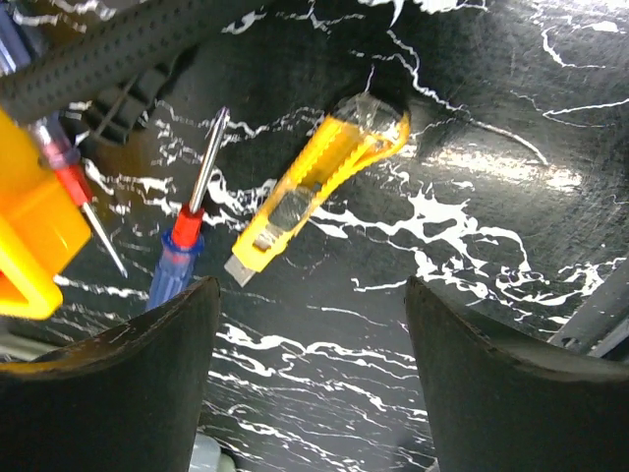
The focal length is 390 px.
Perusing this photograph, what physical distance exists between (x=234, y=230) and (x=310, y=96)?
96 mm

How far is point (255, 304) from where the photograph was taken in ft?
0.889

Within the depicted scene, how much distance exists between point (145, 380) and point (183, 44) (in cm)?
11.2

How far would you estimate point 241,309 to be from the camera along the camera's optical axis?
27.8cm

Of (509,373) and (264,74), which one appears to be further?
(264,74)

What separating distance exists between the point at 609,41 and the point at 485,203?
2.91 inches

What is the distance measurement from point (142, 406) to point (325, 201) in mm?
137

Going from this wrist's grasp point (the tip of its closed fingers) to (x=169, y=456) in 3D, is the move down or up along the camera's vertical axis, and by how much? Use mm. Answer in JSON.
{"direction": "down", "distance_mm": 37}

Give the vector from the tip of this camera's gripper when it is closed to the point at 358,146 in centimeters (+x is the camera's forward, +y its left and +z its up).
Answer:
(1.6, -1.9, 6.0)

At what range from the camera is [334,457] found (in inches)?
16.55

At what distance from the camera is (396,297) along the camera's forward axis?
0.235 metres

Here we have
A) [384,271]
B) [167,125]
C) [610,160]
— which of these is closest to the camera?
[610,160]

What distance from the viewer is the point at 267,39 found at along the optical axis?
0.155 meters

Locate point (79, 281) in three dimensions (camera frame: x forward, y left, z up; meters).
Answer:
(0.306, 0.192, -0.033)

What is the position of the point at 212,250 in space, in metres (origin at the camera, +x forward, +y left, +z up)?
(0.244, 0.067, -0.006)

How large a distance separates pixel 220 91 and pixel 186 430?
138 mm

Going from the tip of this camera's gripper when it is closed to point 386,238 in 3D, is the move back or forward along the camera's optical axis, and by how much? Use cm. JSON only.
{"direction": "forward", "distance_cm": 5.8}

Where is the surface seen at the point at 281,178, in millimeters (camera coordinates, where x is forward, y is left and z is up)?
(190, 18, 30)

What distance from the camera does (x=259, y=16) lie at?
5.88 inches

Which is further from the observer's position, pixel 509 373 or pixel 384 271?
pixel 384 271

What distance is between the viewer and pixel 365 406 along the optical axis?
33.2 cm

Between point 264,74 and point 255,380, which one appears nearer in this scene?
point 264,74

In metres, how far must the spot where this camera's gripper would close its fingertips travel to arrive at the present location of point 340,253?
0.075

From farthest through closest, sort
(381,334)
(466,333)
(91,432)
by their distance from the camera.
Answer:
1. (381,334)
2. (466,333)
3. (91,432)

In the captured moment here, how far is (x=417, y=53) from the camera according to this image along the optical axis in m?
0.146

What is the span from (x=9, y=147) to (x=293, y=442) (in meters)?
0.372

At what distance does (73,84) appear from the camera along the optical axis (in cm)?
14.6
